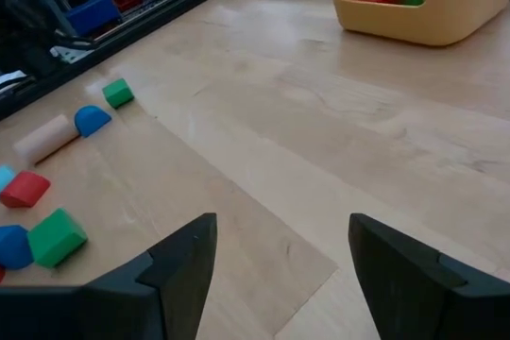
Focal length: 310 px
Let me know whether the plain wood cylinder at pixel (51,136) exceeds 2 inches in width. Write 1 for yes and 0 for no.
0
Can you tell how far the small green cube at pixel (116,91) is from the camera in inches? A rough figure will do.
15 inches from the camera.
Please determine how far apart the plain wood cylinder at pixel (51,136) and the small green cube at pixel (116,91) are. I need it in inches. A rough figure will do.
Best guess: 3 inches.
